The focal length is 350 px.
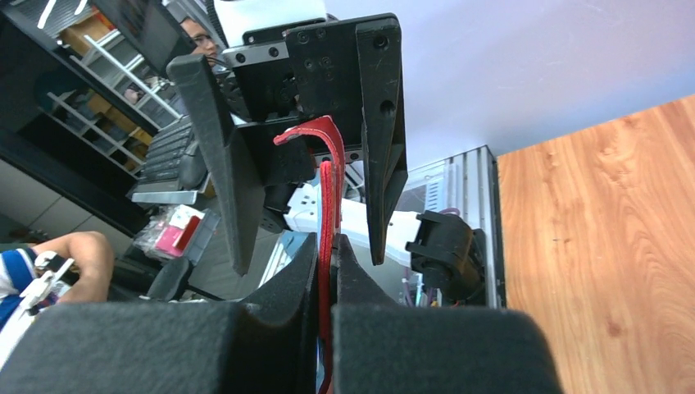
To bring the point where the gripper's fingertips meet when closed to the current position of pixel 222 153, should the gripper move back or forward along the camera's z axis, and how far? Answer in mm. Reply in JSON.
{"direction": "forward", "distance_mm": 42}

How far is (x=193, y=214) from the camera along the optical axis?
140.03 inches

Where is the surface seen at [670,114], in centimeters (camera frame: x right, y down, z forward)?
(47.9, -11.8, 51.5)

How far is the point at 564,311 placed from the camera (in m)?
0.44

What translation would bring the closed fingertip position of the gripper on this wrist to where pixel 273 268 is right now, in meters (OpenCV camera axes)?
(-0.177, 0.171, 0.760)

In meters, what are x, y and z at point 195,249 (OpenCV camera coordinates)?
(-1.423, 0.525, 3.360)

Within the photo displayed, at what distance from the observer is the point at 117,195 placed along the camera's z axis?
394.2 cm

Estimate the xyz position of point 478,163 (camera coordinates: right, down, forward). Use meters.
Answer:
(0.265, -0.062, 0.696)

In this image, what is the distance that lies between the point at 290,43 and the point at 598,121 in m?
0.64

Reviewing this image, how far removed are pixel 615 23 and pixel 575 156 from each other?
0.643 feet

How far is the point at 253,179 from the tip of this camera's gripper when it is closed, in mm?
97

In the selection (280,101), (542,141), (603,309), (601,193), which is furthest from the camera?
(542,141)

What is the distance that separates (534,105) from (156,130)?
4.35 metres

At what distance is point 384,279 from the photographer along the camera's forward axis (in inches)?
25.69

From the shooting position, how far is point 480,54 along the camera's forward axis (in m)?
0.58

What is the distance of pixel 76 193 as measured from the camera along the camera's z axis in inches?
139.05

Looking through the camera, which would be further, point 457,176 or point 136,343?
point 457,176

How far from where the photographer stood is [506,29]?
21.34 inches

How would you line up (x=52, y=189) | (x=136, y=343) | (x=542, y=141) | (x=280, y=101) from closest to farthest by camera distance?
(x=136, y=343) < (x=280, y=101) < (x=542, y=141) < (x=52, y=189)

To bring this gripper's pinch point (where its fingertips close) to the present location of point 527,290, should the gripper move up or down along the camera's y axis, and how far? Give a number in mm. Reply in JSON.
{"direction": "down", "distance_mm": 111}

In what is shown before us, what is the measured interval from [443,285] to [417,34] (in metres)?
0.40

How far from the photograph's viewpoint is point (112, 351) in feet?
0.10

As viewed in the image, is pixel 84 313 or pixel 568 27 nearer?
pixel 84 313

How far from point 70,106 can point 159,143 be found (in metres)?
4.08

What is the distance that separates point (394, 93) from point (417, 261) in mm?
317

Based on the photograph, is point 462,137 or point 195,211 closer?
point 462,137

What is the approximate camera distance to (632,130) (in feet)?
1.76
